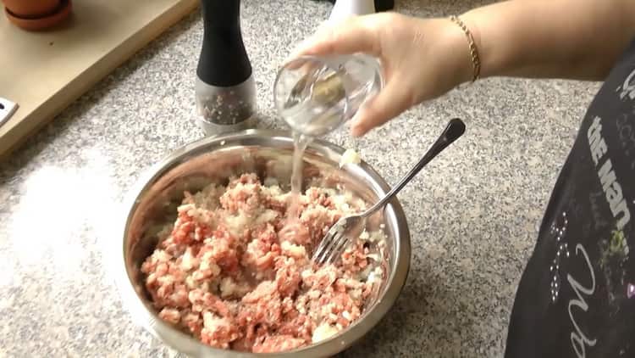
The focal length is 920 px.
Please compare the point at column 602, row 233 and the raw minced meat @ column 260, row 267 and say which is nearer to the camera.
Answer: the point at column 602, row 233
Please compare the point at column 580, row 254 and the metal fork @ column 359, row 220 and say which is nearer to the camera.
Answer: the point at column 580, row 254
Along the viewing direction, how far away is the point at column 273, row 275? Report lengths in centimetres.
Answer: 79.1 centimetres
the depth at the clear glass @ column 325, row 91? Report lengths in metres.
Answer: 0.716 metres
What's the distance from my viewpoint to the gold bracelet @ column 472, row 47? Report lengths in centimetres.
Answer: 70.0 centimetres
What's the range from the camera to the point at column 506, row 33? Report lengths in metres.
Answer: 0.697 metres
